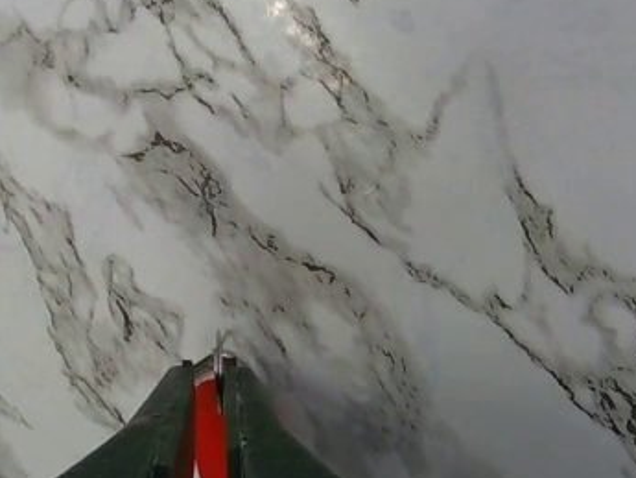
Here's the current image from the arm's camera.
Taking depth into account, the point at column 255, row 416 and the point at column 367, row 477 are 49 mm apart.
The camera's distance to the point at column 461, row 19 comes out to 121 mm.
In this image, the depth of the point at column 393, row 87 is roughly 129 mm.
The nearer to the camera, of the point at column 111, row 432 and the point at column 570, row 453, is the point at column 570, row 453.
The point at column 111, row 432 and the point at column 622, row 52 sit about 140 mm from each other.
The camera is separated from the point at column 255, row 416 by 112 mm.
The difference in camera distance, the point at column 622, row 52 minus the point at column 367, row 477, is -36 mm.
